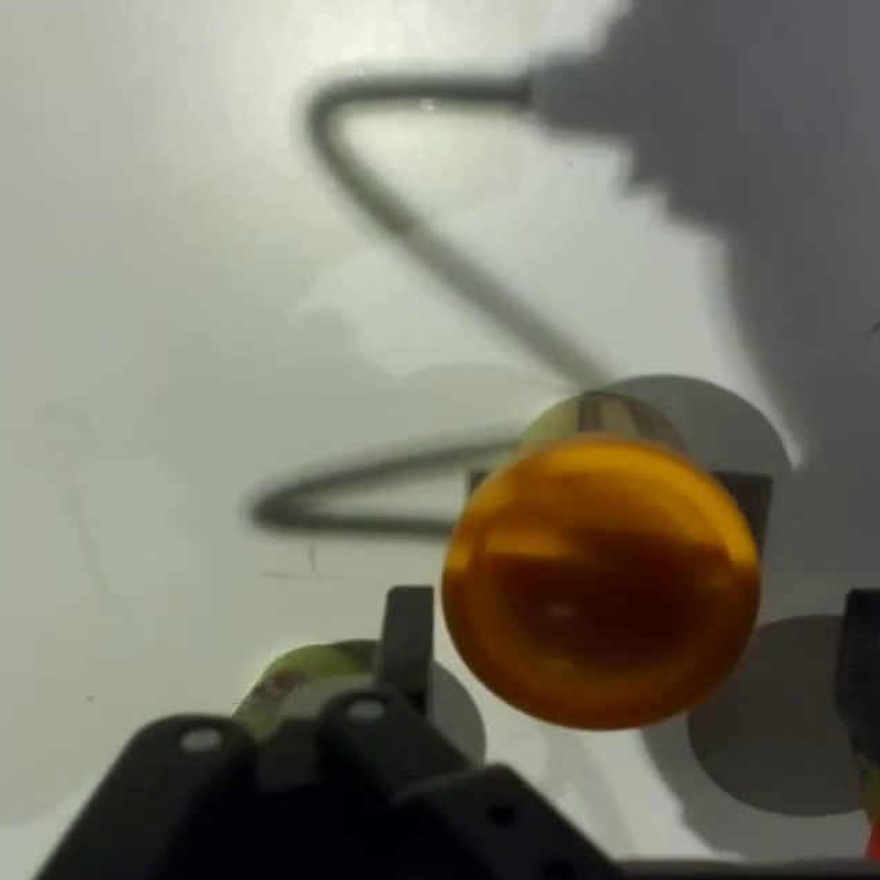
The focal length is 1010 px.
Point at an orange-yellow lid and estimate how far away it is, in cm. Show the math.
Position in the image: (601, 552)
Edge pixels: (443, 581), (758, 581)
Span in pixels = 758 - 443 = 315 px
Physical span ~ 5.0 cm
Distance from the camera = focal length * physical span / span in pixels = 1010 * 5.0 / 315 = 16.0 cm
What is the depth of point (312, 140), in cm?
19.5
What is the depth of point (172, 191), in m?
0.202
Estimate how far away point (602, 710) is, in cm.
16.3
